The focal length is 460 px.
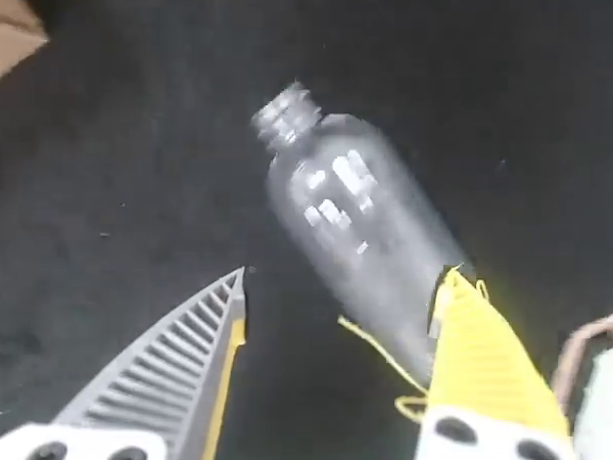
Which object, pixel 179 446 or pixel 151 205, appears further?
pixel 151 205

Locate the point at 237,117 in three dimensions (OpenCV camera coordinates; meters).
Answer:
(-0.030, -0.049, 0.202)

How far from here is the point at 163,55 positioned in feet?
0.661

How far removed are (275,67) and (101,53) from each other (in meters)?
0.075

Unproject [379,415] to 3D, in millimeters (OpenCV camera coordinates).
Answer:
(33, 84, 211)

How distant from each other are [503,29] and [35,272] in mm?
230

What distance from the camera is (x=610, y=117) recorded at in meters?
0.197

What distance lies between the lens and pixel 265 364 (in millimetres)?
210

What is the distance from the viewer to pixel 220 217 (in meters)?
0.206

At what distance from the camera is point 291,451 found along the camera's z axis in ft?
0.700

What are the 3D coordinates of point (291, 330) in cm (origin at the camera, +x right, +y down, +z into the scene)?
(-0.7, 4.5, 20.9)

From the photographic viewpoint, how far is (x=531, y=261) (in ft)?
0.667

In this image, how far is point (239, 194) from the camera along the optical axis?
0.205m

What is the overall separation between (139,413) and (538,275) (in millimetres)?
179

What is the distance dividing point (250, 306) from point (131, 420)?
0.127 meters

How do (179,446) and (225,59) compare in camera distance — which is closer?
(179,446)

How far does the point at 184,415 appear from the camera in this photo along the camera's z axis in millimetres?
85

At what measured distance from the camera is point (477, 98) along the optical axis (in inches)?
7.81

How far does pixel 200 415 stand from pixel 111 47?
0.171 meters

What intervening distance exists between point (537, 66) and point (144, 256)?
0.622 feet

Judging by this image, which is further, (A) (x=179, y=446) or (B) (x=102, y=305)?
(B) (x=102, y=305)
